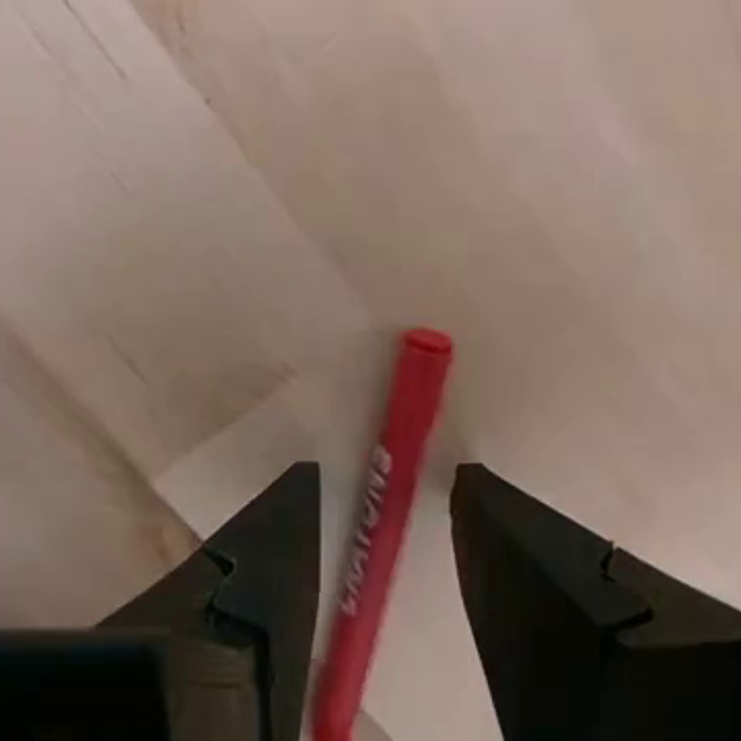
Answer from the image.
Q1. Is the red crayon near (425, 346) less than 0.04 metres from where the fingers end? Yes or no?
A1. yes

